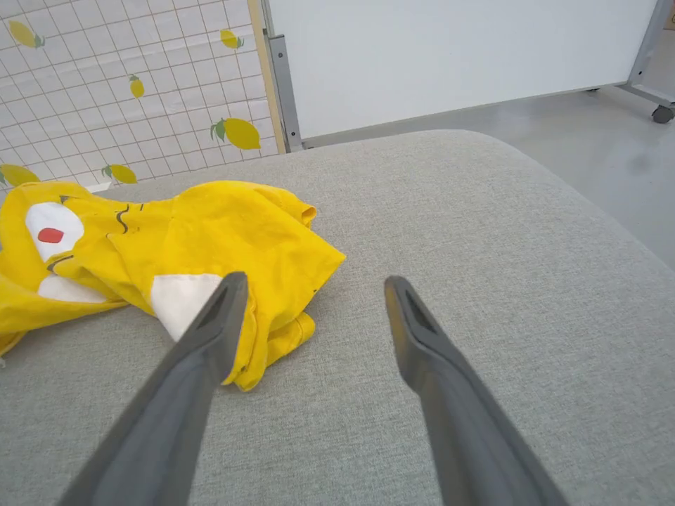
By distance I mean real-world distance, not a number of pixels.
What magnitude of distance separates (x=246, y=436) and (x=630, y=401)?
0.218 m

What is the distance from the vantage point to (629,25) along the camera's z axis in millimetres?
1043

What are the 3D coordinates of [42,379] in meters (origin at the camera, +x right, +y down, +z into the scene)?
(-0.197, 0.085, 0.211)

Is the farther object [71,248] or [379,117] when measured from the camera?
[379,117]

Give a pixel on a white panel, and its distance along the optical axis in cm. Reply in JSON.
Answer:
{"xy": [450, 55], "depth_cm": 100.4}

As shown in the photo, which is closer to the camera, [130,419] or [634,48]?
[130,419]

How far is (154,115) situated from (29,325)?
28.12 inches

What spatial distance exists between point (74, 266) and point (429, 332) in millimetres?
286

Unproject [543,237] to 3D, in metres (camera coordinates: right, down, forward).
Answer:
(0.171, -0.013, 0.304)

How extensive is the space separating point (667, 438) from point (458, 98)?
3.565 ft

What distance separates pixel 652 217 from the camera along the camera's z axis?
0.833m

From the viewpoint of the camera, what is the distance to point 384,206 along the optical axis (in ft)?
1.072

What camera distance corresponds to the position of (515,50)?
103.1 centimetres

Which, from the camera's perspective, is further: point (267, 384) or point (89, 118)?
point (89, 118)

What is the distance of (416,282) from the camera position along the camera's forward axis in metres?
0.264

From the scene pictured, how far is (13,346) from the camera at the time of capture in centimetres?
22.8

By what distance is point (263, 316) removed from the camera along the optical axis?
19.2 cm

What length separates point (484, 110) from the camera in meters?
1.256
